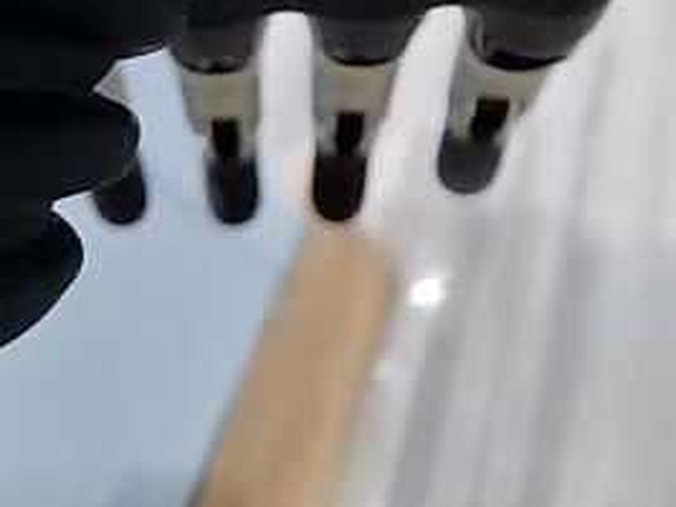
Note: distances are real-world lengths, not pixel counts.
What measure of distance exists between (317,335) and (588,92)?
376 mm

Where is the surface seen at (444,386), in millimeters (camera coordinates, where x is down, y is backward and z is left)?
(123, -710, -98)

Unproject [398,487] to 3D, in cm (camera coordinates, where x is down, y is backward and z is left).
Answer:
(21.0, -68.1, -5.5)

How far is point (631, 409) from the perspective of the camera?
63.8 centimetres

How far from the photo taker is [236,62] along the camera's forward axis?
5.08 inches

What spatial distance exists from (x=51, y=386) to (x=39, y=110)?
35.8cm

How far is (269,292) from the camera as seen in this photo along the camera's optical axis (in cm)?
57.6

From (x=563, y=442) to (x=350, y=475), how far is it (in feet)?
0.616

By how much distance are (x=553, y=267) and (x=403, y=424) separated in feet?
0.644

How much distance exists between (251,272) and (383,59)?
437 millimetres

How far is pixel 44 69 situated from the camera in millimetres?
57

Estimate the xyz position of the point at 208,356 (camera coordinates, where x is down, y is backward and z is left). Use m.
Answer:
(0.071, -0.515, 0.087)

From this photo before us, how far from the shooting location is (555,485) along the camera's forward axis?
0.630m

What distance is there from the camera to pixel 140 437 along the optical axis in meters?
0.457

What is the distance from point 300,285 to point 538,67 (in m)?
0.496

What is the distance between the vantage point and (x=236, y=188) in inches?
6.25

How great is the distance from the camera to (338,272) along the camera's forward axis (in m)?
0.668

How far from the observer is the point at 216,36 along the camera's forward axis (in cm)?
11.4
